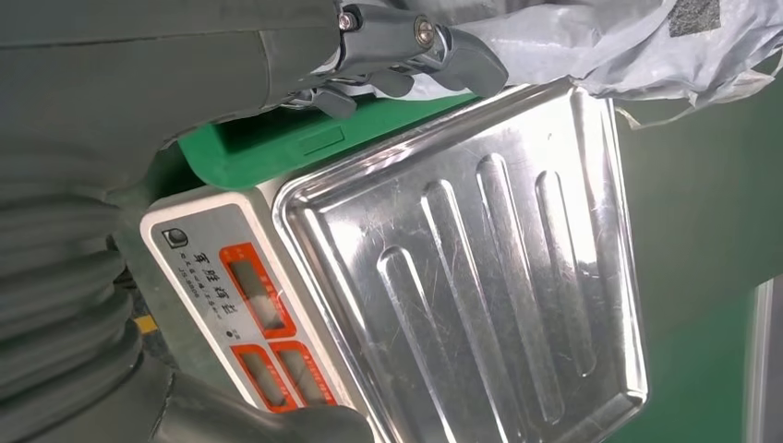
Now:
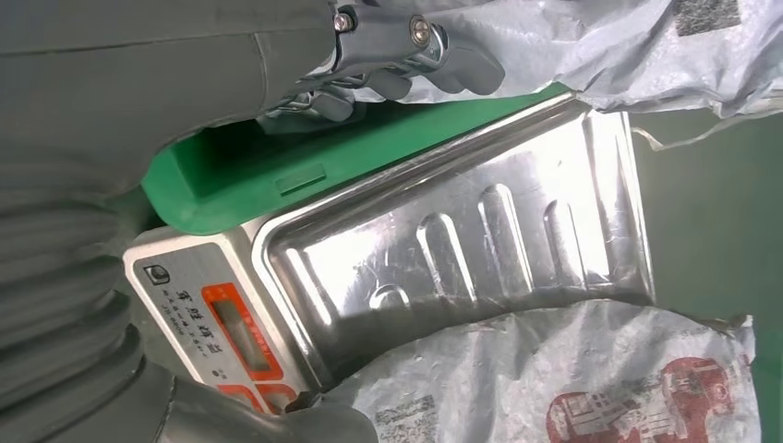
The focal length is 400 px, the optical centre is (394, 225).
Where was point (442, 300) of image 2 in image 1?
[443, 261]
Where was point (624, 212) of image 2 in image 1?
[608, 183]
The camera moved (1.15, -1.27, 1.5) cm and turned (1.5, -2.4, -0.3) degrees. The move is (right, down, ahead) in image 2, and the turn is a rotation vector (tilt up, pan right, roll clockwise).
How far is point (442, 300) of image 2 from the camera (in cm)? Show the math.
Same point in image 1: (443, 261)
Lens distortion: small
Corrected for the turn = (443, 261) rotated by (-1.5, 2.4, 0.3) degrees = (460, 272)
Disparity in y = 272 - 300 = -28 px
Pixels from centre = 272 - 225 = 47 px
Depth = (focal length * move down - pixels from centre * move ahead) / disparity = (400 * (-1.27) - 47 * 1.5) / (-28) = (-508 - 70.5) / (-28) = -578.5 / (-28) = 20.7 cm
